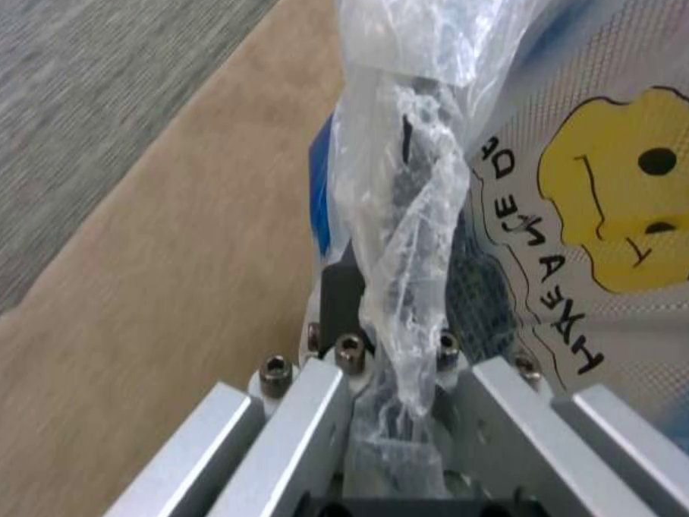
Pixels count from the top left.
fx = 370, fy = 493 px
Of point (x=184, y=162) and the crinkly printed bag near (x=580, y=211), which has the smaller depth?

The crinkly printed bag near (x=580, y=211)

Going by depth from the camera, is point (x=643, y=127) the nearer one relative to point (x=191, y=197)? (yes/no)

Yes

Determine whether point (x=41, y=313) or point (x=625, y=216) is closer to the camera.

Point (x=625, y=216)

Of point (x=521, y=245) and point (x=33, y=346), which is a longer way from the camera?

Point (x=33, y=346)

